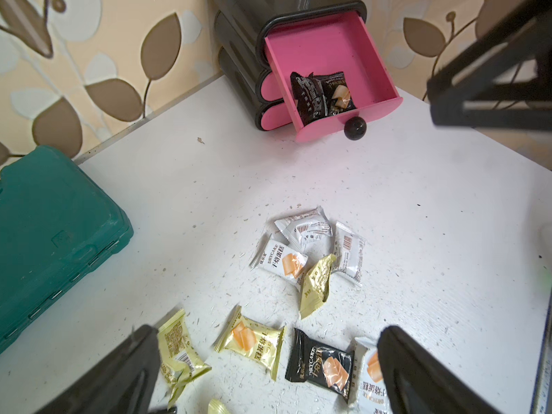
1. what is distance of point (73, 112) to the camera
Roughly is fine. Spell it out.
three hundred seventy millimetres
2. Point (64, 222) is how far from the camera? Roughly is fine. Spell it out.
two hundred eighty-three millimetres
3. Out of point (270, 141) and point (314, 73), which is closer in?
point (314, 73)
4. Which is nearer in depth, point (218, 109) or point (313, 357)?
point (313, 357)
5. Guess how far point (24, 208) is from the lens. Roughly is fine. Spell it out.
two hundred eighty-seven millimetres
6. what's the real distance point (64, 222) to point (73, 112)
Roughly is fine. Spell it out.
one hundred ninety-six millimetres
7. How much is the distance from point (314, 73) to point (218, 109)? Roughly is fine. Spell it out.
two hundred nineteen millimetres
